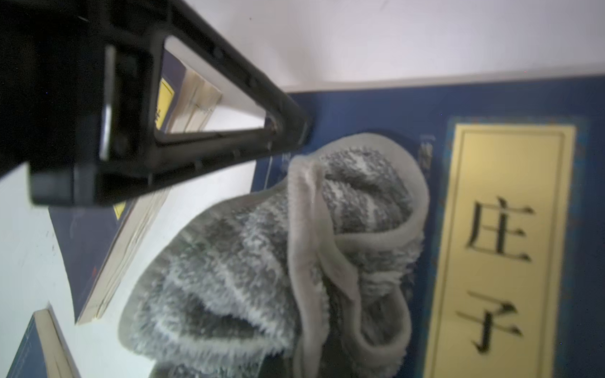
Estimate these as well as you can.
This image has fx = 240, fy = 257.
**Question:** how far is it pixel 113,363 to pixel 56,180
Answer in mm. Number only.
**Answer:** 159

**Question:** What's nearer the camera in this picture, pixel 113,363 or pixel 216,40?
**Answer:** pixel 216,40

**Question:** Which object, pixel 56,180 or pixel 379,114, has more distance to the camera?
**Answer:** pixel 379,114

